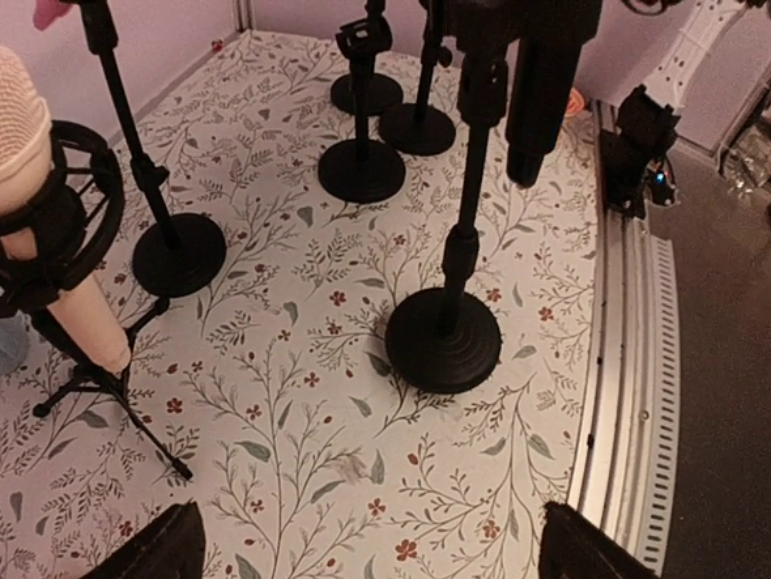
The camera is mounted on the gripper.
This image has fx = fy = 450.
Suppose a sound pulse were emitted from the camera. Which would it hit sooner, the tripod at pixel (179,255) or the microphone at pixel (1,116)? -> The microphone.
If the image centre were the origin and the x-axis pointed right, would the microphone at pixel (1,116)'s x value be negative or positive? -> Negative.
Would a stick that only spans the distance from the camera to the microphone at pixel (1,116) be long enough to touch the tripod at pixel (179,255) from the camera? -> No.
